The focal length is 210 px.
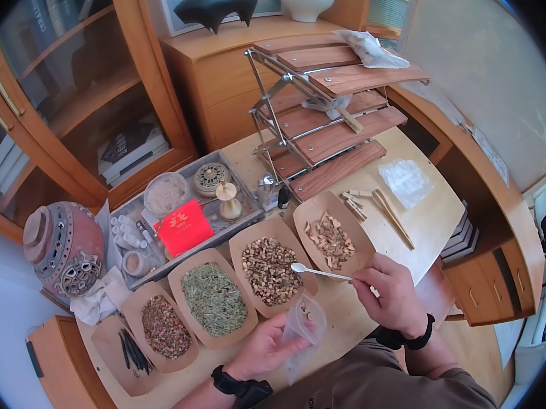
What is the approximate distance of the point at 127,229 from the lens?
0.349 metres

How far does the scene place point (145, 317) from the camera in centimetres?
30.9

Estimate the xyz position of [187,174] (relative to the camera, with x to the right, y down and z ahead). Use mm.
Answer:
(-184, -65, 426)

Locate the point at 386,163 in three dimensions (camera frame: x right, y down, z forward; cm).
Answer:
(30.1, -10.9, 49.0)

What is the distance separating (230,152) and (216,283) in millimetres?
306

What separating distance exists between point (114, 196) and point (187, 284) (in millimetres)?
473

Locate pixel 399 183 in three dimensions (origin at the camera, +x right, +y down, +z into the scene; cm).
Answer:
(32.1, -5.4, 46.3)

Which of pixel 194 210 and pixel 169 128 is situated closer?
pixel 194 210

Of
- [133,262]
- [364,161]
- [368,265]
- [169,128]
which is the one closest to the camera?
[368,265]

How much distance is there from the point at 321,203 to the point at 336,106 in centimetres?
19.6

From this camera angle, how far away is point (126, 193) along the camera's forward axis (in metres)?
0.596

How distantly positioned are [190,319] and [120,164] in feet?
1.843

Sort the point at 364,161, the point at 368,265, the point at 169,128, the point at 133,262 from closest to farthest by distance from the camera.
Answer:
the point at 368,265, the point at 133,262, the point at 364,161, the point at 169,128

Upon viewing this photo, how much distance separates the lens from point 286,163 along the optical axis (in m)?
0.446

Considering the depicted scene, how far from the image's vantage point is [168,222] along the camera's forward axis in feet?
1.125

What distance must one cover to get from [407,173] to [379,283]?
0.367 meters

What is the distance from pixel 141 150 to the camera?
579 mm

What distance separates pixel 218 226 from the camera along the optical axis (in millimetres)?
406

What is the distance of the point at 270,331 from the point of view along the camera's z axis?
0.905ft

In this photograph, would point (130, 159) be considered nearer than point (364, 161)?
No

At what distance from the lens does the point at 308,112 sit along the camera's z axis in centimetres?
35.5

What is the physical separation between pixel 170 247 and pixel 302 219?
259mm
